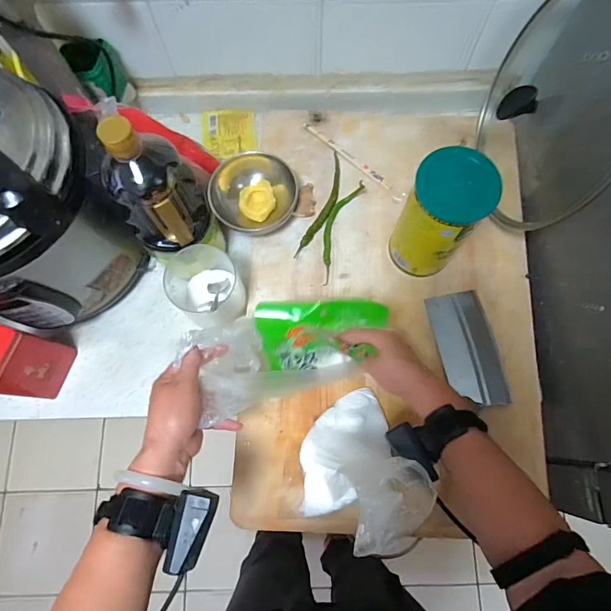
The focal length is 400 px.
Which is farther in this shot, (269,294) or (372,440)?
(269,294)

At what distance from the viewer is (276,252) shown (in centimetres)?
64.7

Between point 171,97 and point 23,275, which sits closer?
point 23,275

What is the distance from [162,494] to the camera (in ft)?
1.19

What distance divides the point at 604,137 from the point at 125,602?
26.81 inches

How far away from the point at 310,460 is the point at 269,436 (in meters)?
0.07

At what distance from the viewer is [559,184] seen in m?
0.53

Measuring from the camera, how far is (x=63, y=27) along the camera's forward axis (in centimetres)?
61.2

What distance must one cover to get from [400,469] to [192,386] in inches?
9.31

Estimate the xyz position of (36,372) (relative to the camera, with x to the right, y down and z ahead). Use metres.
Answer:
(-0.379, 0.096, 0.561)

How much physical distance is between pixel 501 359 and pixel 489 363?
0.02 metres

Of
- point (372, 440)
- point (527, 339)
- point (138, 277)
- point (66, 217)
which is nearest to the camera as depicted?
point (66, 217)

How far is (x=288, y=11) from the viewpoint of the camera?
61.0 centimetres

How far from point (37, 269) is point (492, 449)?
559mm

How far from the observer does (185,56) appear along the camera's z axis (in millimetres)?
670

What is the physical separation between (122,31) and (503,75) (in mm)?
600

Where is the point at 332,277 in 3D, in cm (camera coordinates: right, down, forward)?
(4.5, -4.5, 64.3)

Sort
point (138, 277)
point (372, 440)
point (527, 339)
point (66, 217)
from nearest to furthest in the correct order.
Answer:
1. point (66, 217)
2. point (372, 440)
3. point (527, 339)
4. point (138, 277)

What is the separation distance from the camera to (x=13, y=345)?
0.51m

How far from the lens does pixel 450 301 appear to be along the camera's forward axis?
2.056 ft

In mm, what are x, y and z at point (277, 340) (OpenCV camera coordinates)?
(-33, 43, 471)

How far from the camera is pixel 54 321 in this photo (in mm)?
572

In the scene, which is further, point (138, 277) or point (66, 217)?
point (138, 277)
